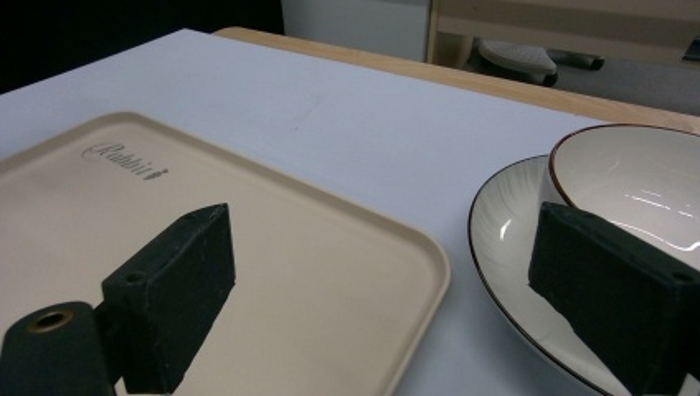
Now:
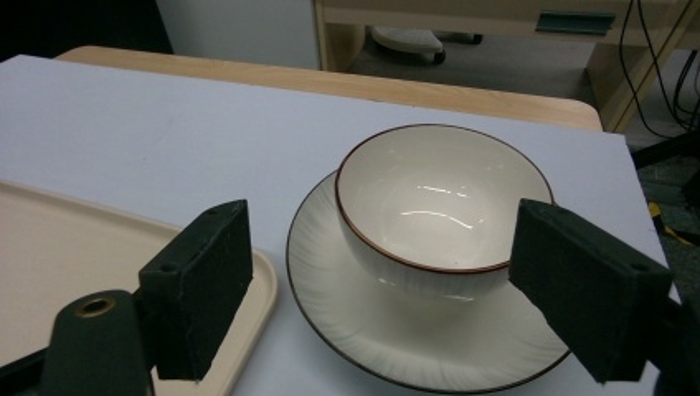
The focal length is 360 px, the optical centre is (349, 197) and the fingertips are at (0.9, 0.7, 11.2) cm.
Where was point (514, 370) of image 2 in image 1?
out of view
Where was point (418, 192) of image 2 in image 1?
[629, 202]
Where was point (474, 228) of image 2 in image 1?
[688, 252]
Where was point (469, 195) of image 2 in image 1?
[694, 215]
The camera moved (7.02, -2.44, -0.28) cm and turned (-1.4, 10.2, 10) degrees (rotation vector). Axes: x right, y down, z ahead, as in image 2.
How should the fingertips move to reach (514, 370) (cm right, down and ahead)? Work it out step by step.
In image 1: out of view, so can't triangulate
Depth by eye ≈ 17.1 cm
Right of the camera = (x - centre x) * depth / focal length = (514 - 349) * 17.1 / 360 = 7.8 cm
Down from the camera = (y - centre y) * depth / focal length = (370 - 197) * 17.1 / 360 = 8.2 cm
Offset = (right, down, depth) - fingertips = (7.8, 8.2, 17.1) - (0.9, 0.7, 11.2) = (6.9, 7.5, 5.9) cm
Is that point where the fingertips would close? no
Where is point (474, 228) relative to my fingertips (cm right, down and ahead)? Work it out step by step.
In image 1: (688, 252)
Lens distortion: small
Corrected for the turn = (688, 252) rotated by (1.4, -10.2, -10) degrees = (586, 190)
Disparity in x = 586 - 474 = 112 px
Pixels from centre = 586 - 349 = 237 px
Depth = (focal length * move right - pixels from centre * move ahead) / disparity = (360 * 7.02 - 237 * (-0.28)) / 112 = (2527.2 - (-66.36)) / 112 = 2593.56 / 112 = 23.2 cm
Right of the camera = (x - centre x) * depth / focal length = (474 - 349) * 23.2 / 360 = 8.1 cm
Down from the camera = (y - centre y) * depth / focal length = (228 - 197) * 23.2 / 360 = 2.0 cm
Offset = (right, down, depth) - fingertips = (8.1, 2.0, 23.2) - (0.9, 0.7, 11.2) = (7.2, 1.3, 12.0) cm
Is that point where the fingertips would close? no
